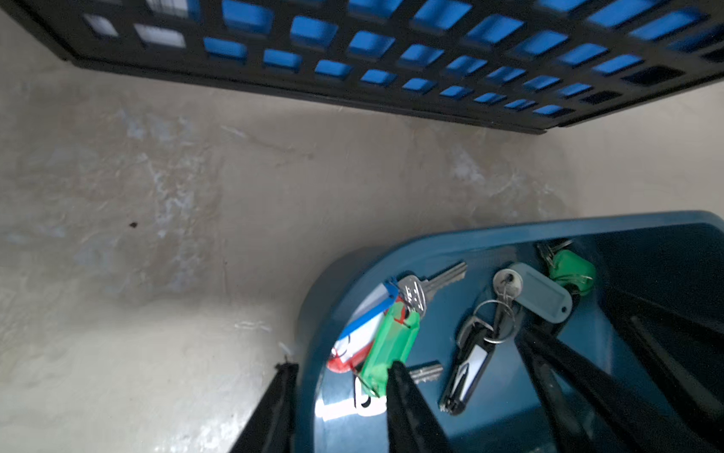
Checking: how far is the surface at x=442, y=179 from my camera right now? Use a full sentence.

The photo places the surface at x=442, y=179 at a depth of 166 mm.

What's the distance from my viewpoint to the surface at x=194, y=82? Use a full sentence.

The camera sees the surface at x=194, y=82 at a depth of 115 mm.

Of the surface at x=399, y=132 and the surface at x=392, y=40, which lies nearer to the camera? Use a full sentence.

Measured from the camera, the closer of the surface at x=399, y=132 and the surface at x=392, y=40 is the surface at x=392, y=40.

Could you check if the surface at x=407, y=73 is closer to the camera than 300 mm? Answer yes or no.

Yes

What's the distance between the surface at x=442, y=179 and the surface at x=66, y=393? Use a full sentence.

Measured point to point, the surface at x=442, y=179 and the surface at x=66, y=393 are 190 mm apart.

